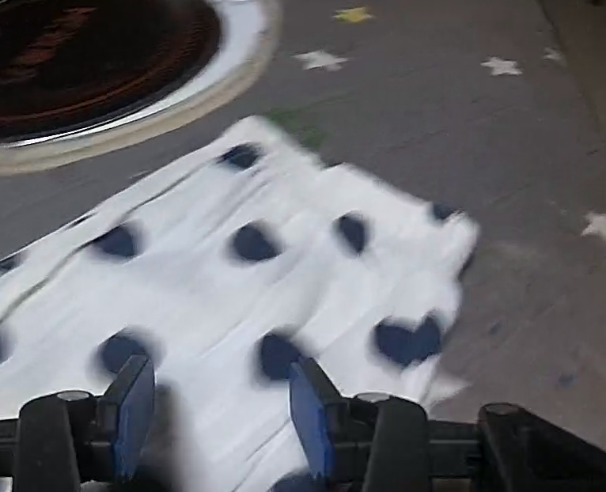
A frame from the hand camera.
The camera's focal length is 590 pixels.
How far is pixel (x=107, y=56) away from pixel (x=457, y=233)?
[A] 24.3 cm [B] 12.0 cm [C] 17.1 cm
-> A
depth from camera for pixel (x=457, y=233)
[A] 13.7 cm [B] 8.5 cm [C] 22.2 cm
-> C
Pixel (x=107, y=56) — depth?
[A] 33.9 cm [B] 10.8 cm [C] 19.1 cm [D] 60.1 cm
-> A
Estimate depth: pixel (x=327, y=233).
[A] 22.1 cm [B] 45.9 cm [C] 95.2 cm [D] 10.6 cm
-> A
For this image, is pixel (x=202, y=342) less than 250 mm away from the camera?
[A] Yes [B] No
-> A
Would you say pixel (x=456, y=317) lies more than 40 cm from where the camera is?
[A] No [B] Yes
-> A
